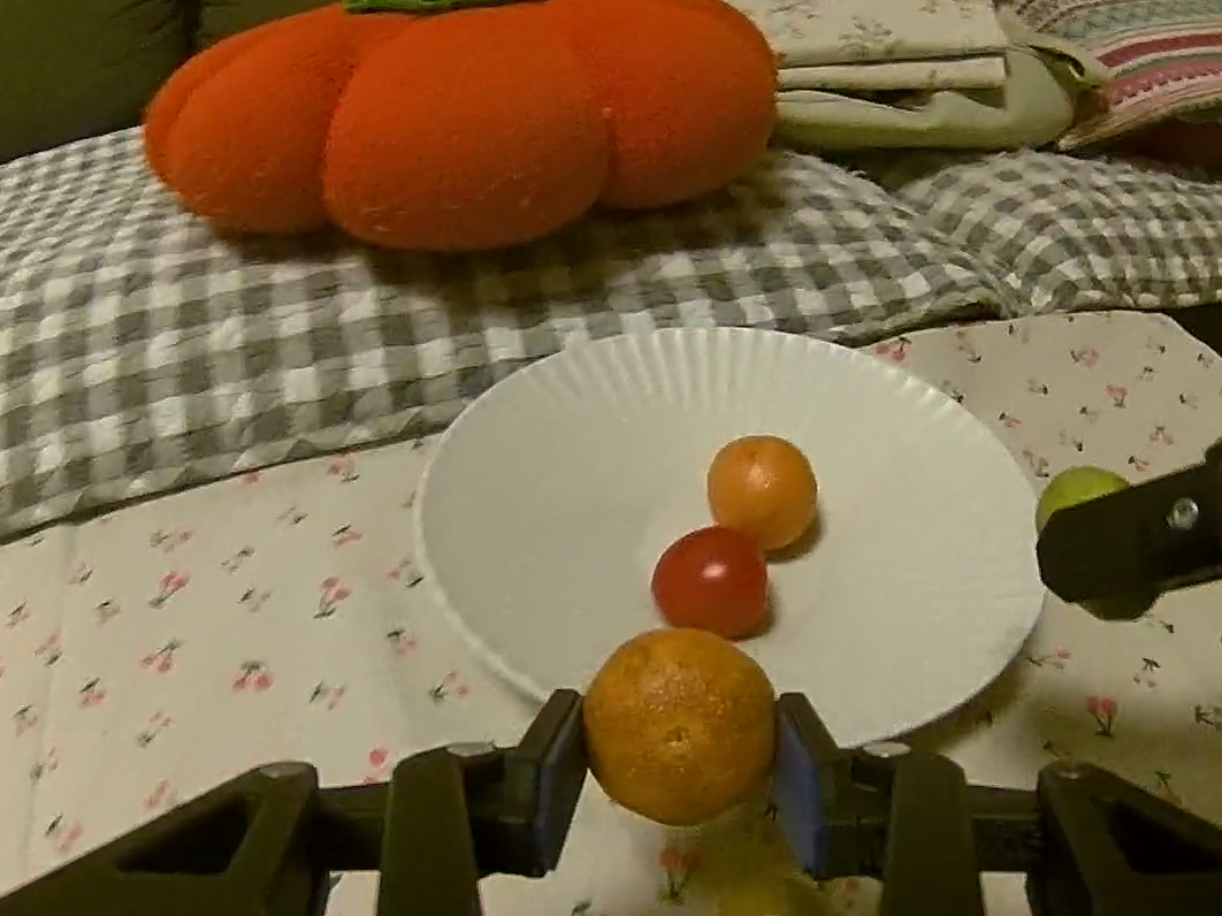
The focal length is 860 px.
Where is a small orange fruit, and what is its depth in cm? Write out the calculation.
Position in the image: (762, 491)
Edge pixels: (707, 495), (817, 495)
Size in pixels = 817 - 707 = 110 px
Real size ≈ 3.9 cm
Depth = focal length · real size / size in pixels = 860 · 3.9 / 110 = 30.5 cm
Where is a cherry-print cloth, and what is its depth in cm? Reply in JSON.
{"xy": [117, 612], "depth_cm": 28.3}
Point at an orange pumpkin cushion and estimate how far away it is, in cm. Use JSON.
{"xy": [463, 106], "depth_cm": 32.9}
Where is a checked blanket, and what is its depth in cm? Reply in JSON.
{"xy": [117, 336], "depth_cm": 32.8}
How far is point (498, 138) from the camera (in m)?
0.334
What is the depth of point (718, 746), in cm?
13.7
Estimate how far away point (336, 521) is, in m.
0.324
